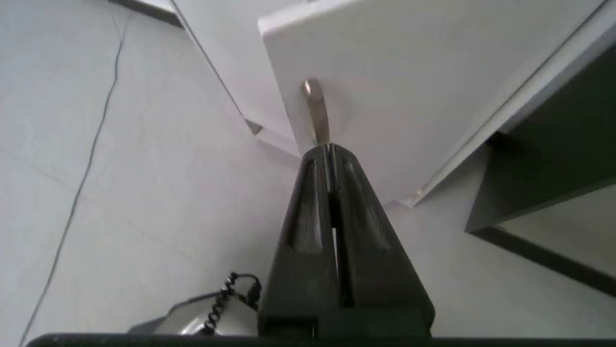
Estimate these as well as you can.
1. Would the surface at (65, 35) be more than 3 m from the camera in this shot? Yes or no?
no
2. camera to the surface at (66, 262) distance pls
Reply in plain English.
The depth is 1.10 m.
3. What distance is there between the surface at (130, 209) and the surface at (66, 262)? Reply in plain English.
Best guess: 0.29 m.
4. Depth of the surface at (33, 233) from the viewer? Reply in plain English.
1.13 m, roughly.
